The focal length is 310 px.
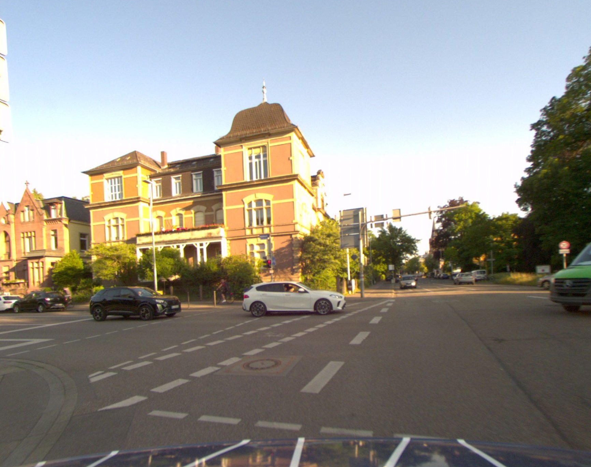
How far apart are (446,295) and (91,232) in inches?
1711

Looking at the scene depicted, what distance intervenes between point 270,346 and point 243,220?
23.6 m

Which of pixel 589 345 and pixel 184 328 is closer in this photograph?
pixel 589 345

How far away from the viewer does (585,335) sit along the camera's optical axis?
6645 mm

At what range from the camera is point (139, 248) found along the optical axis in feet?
108

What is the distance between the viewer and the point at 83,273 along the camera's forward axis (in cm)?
3617

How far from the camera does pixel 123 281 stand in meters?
32.2

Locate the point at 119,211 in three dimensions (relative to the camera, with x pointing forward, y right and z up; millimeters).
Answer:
(34840, -19056, 2211)

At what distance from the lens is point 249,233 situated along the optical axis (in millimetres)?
29965

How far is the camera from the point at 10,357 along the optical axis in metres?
7.85

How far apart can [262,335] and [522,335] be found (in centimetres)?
669

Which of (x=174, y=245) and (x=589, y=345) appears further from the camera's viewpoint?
(x=174, y=245)

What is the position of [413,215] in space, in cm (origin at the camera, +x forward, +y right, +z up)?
(2162, 805, 120)

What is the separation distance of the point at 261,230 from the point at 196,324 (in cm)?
1801

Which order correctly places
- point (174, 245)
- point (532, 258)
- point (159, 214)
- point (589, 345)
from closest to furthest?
point (589, 345), point (174, 245), point (159, 214), point (532, 258)

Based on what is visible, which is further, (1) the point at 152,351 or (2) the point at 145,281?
(2) the point at 145,281

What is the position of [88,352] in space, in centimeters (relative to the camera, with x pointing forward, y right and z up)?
(799, -551, -316)

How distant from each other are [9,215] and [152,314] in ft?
133

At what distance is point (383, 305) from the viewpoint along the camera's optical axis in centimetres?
1620

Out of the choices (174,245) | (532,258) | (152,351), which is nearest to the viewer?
(152,351)

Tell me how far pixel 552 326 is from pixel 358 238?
598 inches

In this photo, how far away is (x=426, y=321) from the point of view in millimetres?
9713

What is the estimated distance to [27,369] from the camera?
6.63 metres
